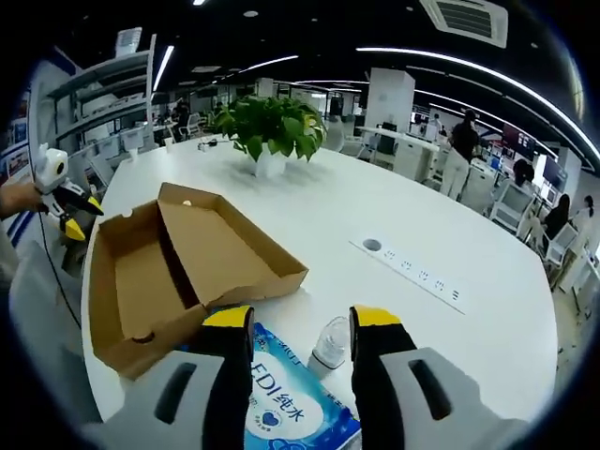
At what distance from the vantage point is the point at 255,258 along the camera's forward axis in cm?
32.3

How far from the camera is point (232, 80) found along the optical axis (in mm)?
5061

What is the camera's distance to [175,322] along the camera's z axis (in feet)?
0.467

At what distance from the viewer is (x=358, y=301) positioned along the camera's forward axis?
0.281 metres

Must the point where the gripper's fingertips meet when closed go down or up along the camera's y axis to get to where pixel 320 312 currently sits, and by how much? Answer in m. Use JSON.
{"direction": "down", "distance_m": 0.076}

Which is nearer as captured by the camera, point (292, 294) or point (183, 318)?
point (183, 318)

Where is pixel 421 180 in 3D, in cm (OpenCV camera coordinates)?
(196.4, -66.8, 275.9)

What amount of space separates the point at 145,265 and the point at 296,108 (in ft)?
1.903

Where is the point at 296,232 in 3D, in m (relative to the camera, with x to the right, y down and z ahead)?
(-0.009, 0.025, 0.420)

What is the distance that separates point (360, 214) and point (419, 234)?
0.549ft

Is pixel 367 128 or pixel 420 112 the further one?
pixel 420 112

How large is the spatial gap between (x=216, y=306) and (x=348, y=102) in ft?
21.455

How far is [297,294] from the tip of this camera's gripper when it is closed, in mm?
171

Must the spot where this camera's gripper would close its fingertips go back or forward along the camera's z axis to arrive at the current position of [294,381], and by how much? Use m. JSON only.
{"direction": "forward", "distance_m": 0.023}

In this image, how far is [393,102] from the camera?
4.162 meters

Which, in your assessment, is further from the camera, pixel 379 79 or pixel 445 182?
pixel 379 79

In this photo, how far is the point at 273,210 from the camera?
492 mm

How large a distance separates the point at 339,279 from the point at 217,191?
0.445 m

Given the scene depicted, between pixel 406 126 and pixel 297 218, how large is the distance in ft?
18.369

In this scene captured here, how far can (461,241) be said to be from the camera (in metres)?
0.421

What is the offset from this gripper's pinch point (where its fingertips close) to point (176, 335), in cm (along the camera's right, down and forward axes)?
(-13.8, 6.1, 1.9)

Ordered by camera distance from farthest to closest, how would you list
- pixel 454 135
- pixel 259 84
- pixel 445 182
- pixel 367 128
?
pixel 259 84, pixel 367 128, pixel 445 182, pixel 454 135

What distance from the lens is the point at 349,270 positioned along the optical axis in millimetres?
337

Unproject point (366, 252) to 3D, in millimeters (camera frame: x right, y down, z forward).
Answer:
(130, 63, 378)

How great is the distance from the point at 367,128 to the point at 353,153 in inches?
38.01

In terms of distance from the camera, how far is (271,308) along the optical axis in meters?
0.263

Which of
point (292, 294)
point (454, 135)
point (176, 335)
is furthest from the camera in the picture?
point (454, 135)
